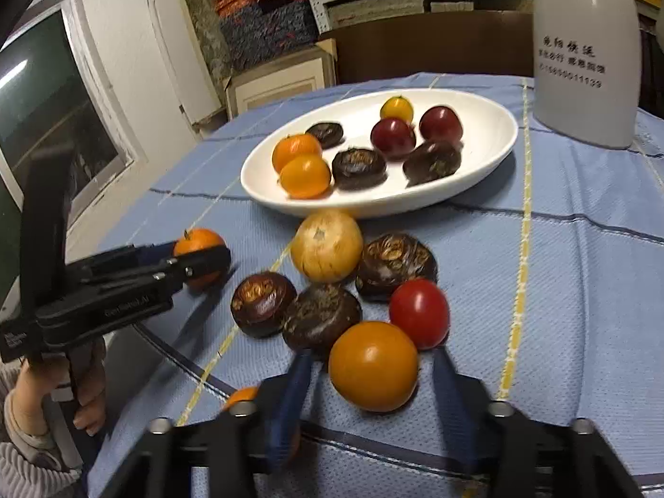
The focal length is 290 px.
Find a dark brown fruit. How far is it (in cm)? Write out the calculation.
Location: (393, 260)
Edge pixels: (355, 280), (429, 250)
Size in the image = √((429 − 355)² + (280 − 250)²) = 80 px
Physical size ≈ 4.2 cm
Distance from the camera = focal length × physical size ÷ size in the image = 290 × 4.2 ÷ 80 = 15.2 cm
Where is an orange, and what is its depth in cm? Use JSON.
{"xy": [372, 361], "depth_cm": 10.5}
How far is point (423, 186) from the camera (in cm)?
15.8
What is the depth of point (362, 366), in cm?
10.5
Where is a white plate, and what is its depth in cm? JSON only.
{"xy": [489, 123], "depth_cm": 23.7}
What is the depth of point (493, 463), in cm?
6.1
